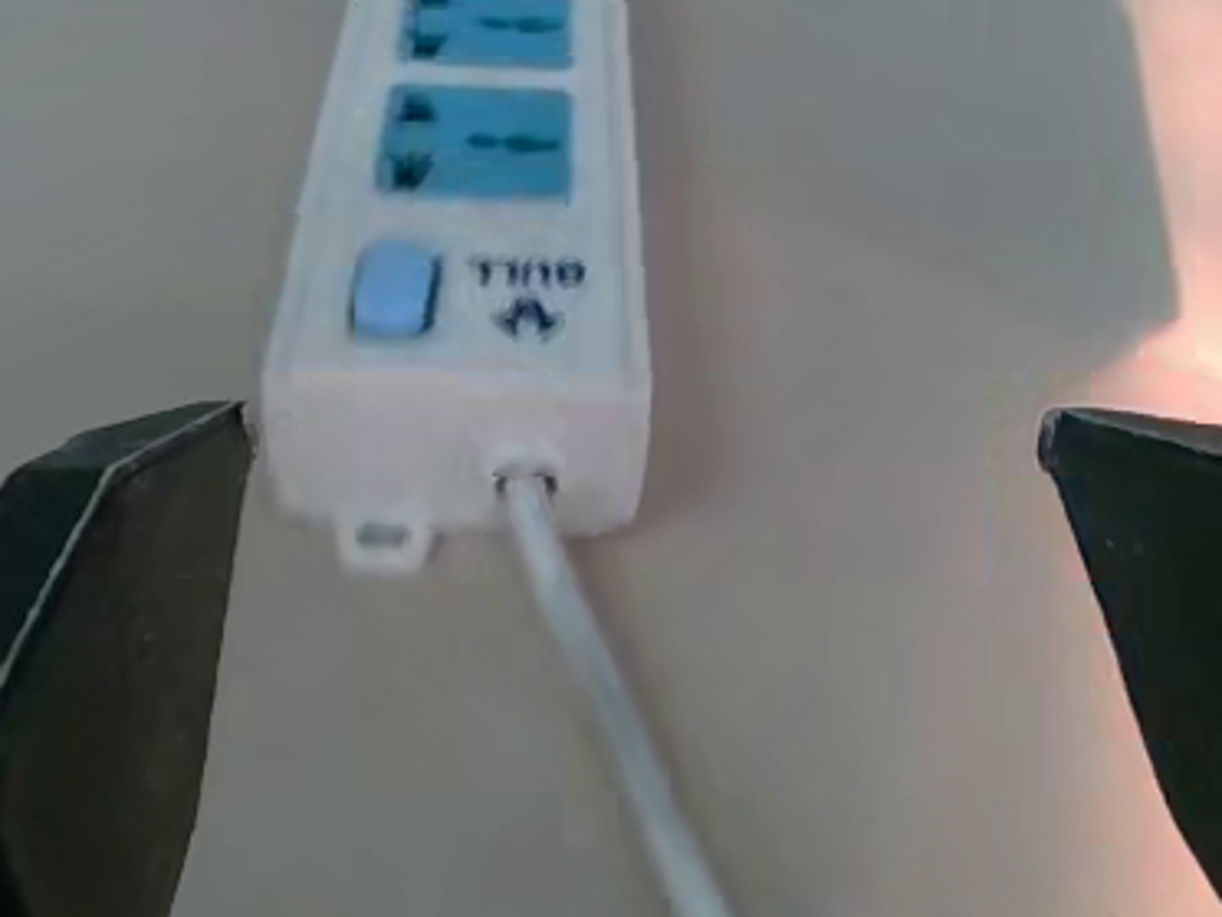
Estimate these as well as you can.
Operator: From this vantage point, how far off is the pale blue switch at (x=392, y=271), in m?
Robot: About 0.184m.
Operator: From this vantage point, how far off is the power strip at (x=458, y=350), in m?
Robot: About 0.176m.
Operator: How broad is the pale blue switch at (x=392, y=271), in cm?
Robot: About 1.1cm.
